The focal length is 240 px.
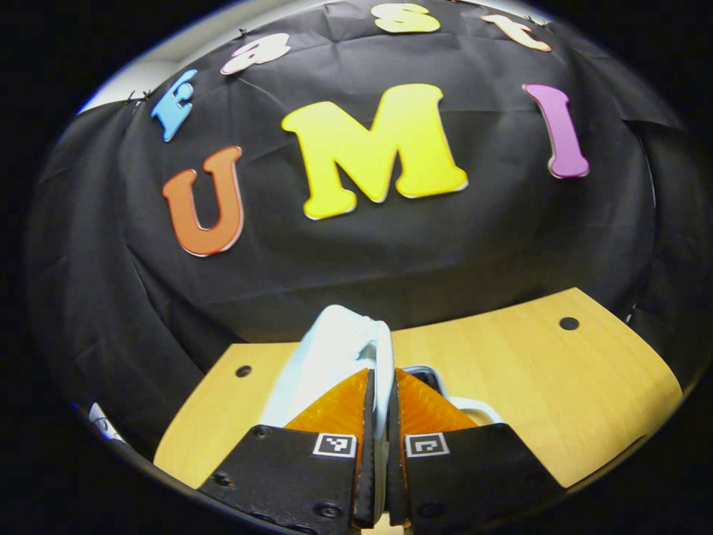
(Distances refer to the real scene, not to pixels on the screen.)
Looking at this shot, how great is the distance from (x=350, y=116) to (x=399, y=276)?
40.0 cm

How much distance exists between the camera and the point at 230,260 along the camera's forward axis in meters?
0.552

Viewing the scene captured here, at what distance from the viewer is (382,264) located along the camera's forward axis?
0.486 metres

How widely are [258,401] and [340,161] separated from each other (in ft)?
1.959

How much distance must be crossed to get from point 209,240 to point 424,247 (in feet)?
1.786

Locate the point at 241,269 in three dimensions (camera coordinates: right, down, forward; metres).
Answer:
(-0.295, 0.005, 0.555)

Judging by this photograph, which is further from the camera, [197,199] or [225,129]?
[197,199]

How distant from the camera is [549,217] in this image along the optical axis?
38.0cm

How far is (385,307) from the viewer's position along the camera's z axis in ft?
1.741

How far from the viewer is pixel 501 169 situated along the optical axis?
1.213 ft

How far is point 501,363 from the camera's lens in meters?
0.359

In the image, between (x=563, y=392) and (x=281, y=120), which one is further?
(x=281, y=120)

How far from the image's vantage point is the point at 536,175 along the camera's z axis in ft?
1.161

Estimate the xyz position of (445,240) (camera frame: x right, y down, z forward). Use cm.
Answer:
(17.6, -6.2, 44.5)

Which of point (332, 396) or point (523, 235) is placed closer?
point (332, 396)

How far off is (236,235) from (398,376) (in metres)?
0.541

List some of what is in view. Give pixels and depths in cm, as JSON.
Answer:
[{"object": "light wooden table", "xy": [565, 394], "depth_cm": 21.9}]

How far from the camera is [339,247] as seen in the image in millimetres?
489
